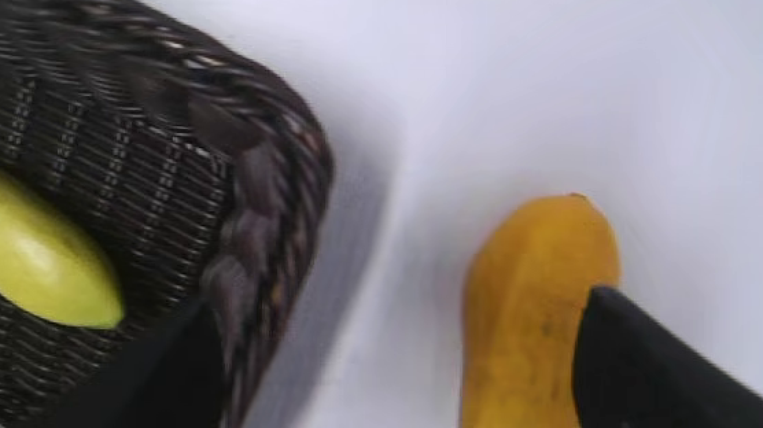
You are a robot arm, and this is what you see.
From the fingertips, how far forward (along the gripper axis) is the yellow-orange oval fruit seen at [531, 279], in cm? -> 10.6 cm
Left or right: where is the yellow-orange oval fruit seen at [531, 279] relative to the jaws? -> Right
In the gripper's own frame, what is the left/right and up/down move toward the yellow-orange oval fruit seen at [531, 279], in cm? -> Right: 4.7 cm / down: 4.9 cm
